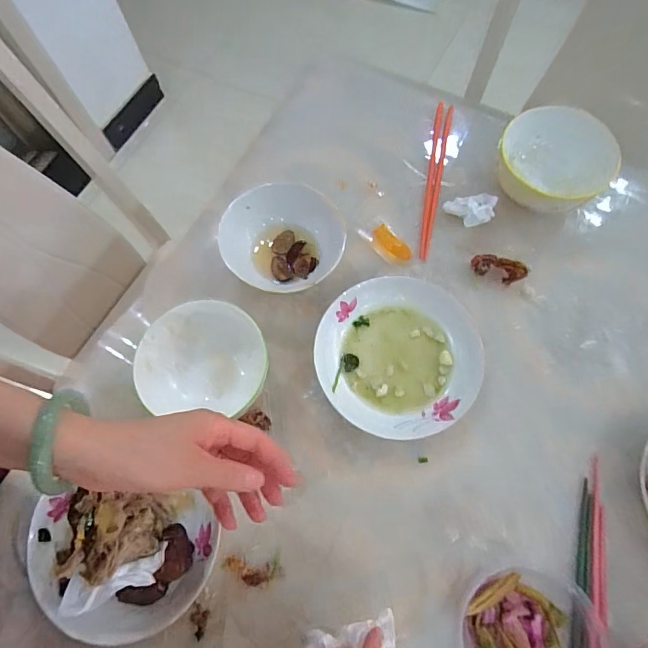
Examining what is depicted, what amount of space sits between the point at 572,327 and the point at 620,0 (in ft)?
1.40

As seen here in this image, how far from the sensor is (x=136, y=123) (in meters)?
1.68

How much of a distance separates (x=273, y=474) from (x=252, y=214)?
0.29m

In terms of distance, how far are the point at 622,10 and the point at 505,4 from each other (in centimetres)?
14.3

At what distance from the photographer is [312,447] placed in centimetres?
44.5

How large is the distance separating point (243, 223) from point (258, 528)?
1.048 ft

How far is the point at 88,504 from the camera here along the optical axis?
0.41 meters

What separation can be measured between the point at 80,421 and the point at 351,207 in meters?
0.38

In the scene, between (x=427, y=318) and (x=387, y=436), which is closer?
(x=387, y=436)

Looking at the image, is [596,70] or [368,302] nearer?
[368,302]

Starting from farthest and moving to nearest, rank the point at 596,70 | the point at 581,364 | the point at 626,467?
the point at 596,70
the point at 581,364
the point at 626,467

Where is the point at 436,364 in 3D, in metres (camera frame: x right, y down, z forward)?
(0.119, 0.043, 0.462)

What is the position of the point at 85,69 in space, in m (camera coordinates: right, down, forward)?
(-0.832, -0.888, 1.523)

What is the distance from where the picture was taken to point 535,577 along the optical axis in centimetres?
38.8

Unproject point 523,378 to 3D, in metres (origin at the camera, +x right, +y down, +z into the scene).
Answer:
(0.209, 0.057, 0.457)

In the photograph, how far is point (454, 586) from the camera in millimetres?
399

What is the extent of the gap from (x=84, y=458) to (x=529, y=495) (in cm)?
38.3

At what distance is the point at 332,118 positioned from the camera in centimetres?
59.0

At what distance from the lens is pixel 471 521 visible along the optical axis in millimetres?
417

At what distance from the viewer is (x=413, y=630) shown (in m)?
0.39

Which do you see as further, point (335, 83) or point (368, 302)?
point (335, 83)

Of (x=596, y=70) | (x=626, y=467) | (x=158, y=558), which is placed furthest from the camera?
(x=596, y=70)

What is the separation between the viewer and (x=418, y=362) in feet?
1.52
